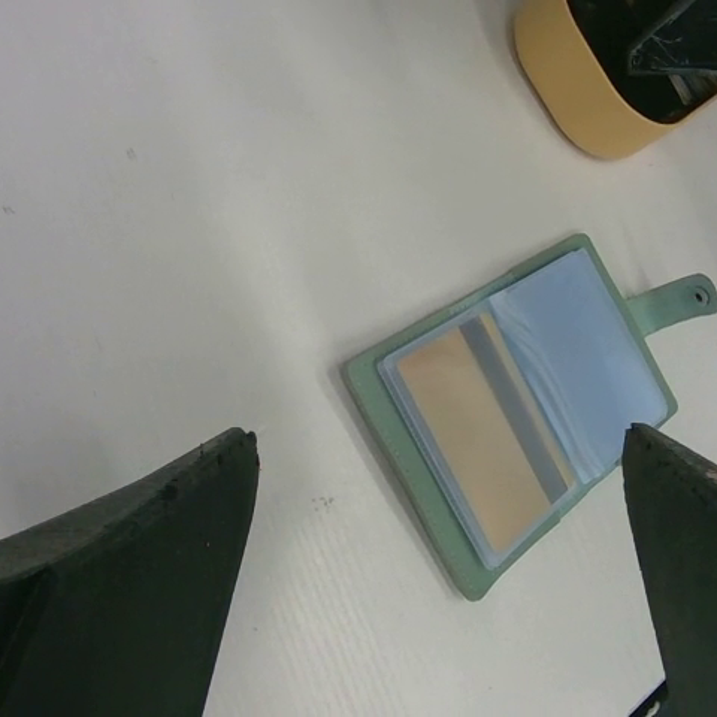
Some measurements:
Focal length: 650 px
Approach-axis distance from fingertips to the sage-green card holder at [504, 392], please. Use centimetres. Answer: About 8.2cm.
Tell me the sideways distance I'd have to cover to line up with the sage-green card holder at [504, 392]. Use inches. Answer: 1.1in right, more or less.
